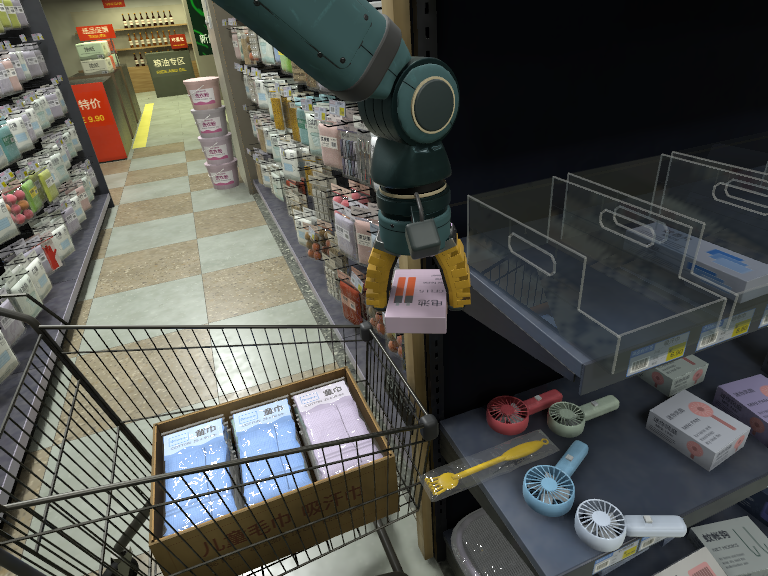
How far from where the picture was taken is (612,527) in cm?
80.7

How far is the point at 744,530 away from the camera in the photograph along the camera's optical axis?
1.152 m

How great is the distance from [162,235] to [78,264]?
0.715 m

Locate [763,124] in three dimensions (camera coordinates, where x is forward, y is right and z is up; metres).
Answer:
(1.043, 0.808, 0.348)

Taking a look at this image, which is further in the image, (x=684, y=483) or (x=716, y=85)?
(x=716, y=85)

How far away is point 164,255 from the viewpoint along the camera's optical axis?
3.210m

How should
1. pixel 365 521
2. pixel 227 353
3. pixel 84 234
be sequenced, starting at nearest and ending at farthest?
pixel 365 521 < pixel 227 353 < pixel 84 234

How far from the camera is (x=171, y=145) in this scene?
6185 millimetres

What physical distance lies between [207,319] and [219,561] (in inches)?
68.84

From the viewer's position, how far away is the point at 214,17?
3.541 meters

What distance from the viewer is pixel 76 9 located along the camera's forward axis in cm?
1087.0

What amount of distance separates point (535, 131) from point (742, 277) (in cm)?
39.3

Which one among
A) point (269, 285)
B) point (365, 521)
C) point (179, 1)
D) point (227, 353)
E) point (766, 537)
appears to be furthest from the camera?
point (179, 1)

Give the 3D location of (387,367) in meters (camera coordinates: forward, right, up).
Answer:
(1.091, 0.008, -0.177)

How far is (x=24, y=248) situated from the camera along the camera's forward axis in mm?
2368

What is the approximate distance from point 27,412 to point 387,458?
158.6 cm

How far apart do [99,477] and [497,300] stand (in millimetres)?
1591

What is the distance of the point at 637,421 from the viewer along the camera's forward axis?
3.334 feet

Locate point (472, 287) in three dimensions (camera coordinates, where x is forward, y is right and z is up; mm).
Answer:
(757, 137, 1)

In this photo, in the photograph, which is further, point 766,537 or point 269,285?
point 269,285

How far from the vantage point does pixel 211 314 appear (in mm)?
2513

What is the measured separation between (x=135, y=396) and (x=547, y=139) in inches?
73.29

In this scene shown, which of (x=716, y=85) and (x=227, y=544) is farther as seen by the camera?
(x=716, y=85)
